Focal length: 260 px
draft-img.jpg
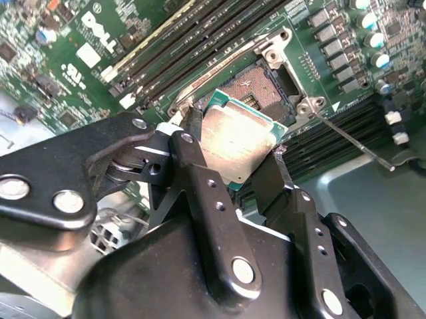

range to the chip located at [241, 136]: 5.6 inches
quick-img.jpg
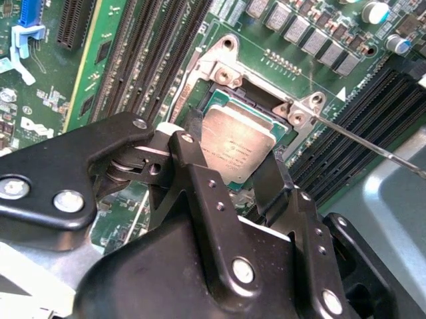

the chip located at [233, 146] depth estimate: 5.7 inches
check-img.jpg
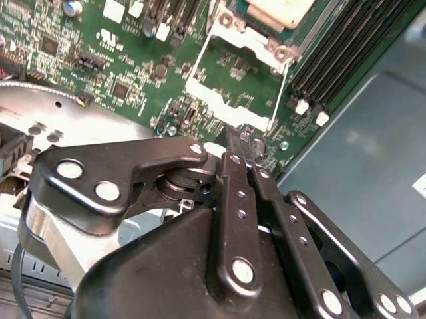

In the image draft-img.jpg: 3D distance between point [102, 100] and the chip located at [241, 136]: 4.7 inches
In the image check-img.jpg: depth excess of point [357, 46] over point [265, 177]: 2.6 inches
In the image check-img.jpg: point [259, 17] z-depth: 7.0 inches
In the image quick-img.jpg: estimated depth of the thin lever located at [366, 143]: 4.2 inches
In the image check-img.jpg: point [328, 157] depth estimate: 8.1 inches
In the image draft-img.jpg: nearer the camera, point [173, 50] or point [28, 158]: Point [28, 158]
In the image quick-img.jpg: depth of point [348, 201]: 6.9 inches
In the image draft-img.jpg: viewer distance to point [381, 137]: 8.1 inches
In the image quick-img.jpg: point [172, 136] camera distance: 4.4 inches
